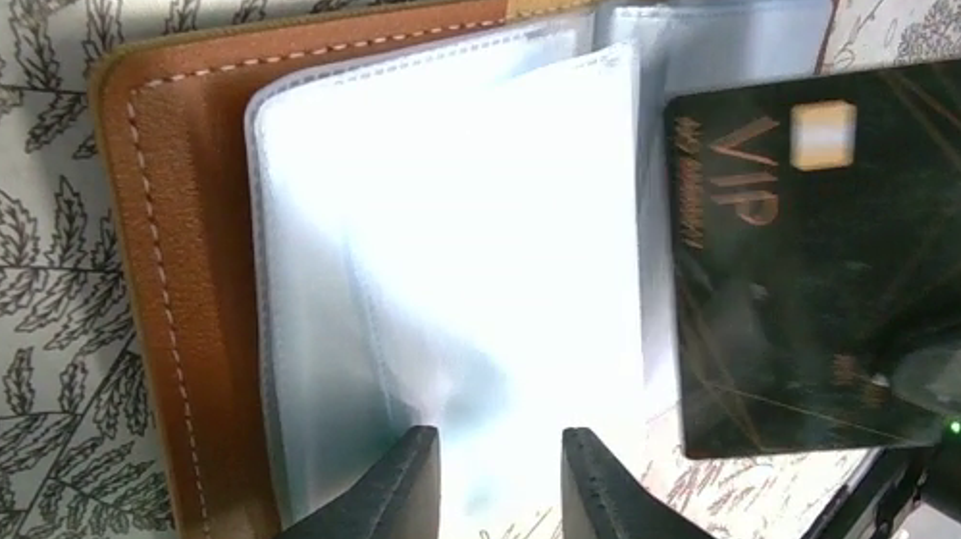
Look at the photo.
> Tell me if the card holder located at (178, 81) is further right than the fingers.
no
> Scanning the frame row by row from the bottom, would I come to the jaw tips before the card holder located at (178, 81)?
yes
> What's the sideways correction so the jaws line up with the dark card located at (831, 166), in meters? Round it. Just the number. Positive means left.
-0.06
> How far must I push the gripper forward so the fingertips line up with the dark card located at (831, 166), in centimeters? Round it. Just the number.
3
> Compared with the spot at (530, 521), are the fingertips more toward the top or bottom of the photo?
top
